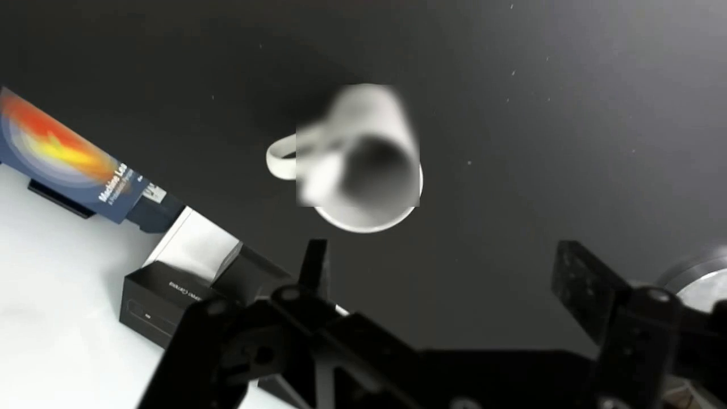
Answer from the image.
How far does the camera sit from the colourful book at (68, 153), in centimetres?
It's roughly 68.4 centimetres from the lens.
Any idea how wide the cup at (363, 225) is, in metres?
About 0.097 metres across.
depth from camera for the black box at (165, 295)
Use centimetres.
Close to 70.8 centimetres.
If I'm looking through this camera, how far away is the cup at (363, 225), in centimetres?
It's about 33.0 centimetres away.
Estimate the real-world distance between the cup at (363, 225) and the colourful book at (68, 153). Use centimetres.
Around 61.0 centimetres, point to point.
